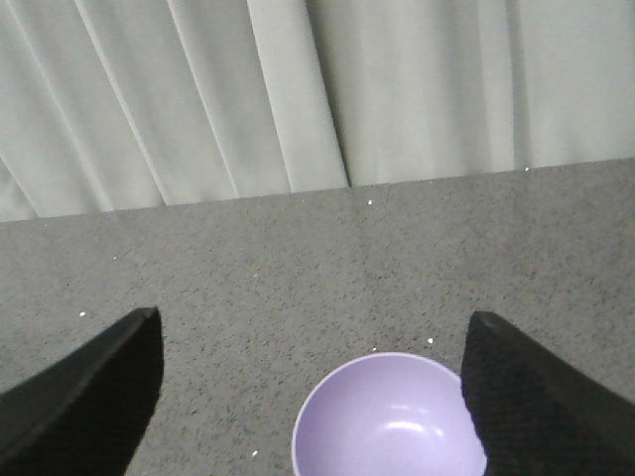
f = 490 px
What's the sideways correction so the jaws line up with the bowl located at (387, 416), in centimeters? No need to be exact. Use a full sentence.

The lateral move that lines the hand up with the bowl located at (387, 416) is 6 cm right.

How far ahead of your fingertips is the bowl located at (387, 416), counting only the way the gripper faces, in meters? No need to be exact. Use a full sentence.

Measured along the approach axis, the fingertips are short of the bowl located at (387, 416) by 0.20 m.

